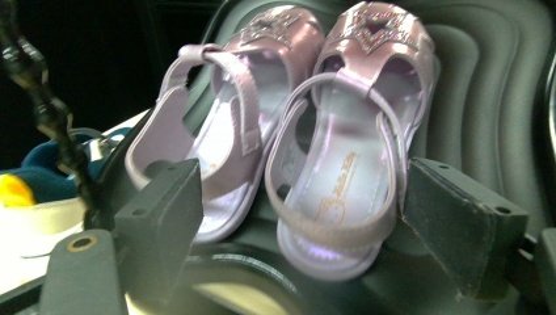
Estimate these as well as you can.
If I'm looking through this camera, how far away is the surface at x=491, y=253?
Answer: 0.065 metres
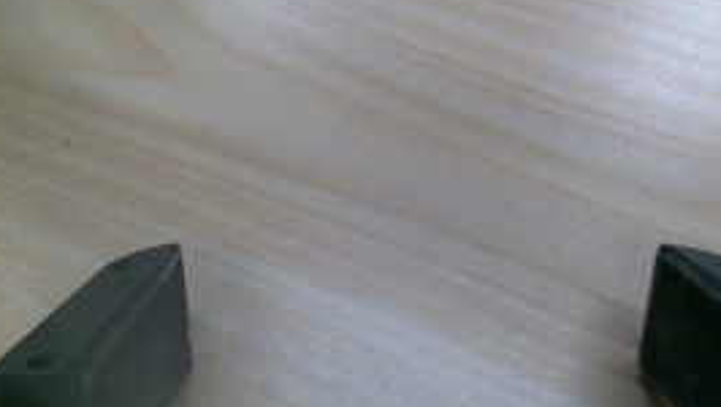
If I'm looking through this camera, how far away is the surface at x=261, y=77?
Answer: 0.138 metres
